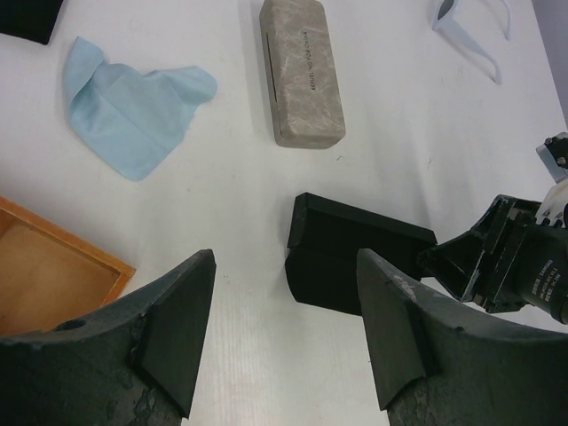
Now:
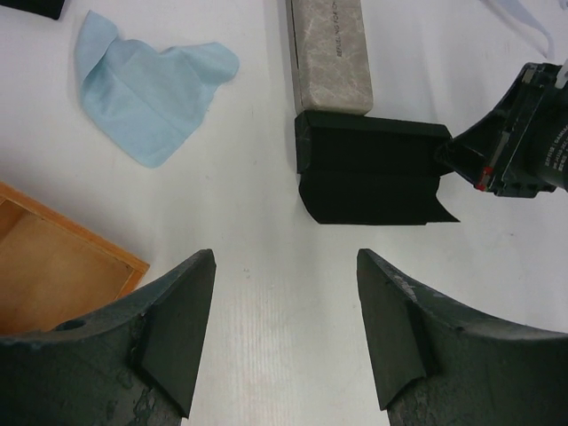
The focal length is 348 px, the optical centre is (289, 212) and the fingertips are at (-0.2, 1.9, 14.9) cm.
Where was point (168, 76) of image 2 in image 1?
[151, 97]
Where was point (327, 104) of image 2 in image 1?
[304, 133]
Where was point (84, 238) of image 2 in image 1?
[74, 245]
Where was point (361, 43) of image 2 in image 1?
[332, 77]
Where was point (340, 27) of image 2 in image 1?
[313, 64]
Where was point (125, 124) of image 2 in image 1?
[110, 140]
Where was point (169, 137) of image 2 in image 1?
[152, 153]
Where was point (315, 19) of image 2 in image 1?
[290, 56]
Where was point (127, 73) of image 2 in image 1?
[113, 93]
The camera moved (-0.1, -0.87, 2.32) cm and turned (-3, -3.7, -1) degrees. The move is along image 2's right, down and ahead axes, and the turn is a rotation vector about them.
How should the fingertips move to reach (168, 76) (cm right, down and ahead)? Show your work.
Same point in image 1: (151, 97)
Lens distortion: small
With the camera's turn undone = (151, 97) rotated by (3, 3.7, 1) degrees = (176, 77)
Disparity in x = 176 - 168 = 8 px, too small to triangulate
Estimated depth: about 26.2 cm
Right of the camera = (x - centre x) * depth / focal length = (168 - 289) * 26.2 / 348 = -9.1 cm
Down from the camera = (y - centre y) * depth / focal length = (76 - 212) * 26.2 / 348 = -10.2 cm
Offset = (right, down, depth) - fingertips = (-9.1, -10.2, 26.2) - (-0.2, 1.9, 14.9) = (-8.9, -12.1, 11.3) cm
Between the fingers? no
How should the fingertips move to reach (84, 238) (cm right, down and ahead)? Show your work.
Same point in image 1: (74, 245)
Lens distortion: small
With the camera's turn undone = (74, 245) rotated by (3, 3.7, 1) degrees = (104, 222)
Disparity in x = 104 - 84 = 20 px
Pixels from centre = 104 - 289 = -185 px
Depth = (focal length * move right - pixels from centre * move ahead) / disparity = (348 * (-0.1) - (-185) * 2.32) / 20 = (-34.8 - (-429.2)) / 20 = 394.4 / 20 = 19.7 cm
Right of the camera = (x - centre x) * depth / focal length = (84 - 289) * 19.7 / 348 = -11.6 cm
Down from the camera = (y - centre y) * depth / focal length = (238 - 212) * 19.7 / 348 = 1.5 cm
Offset = (right, down, depth) - fingertips = (-11.6, 1.5, 19.7) - (-0.2, 1.9, 14.9) = (-11.4, -0.4, 4.8) cm
Between the fingers? no
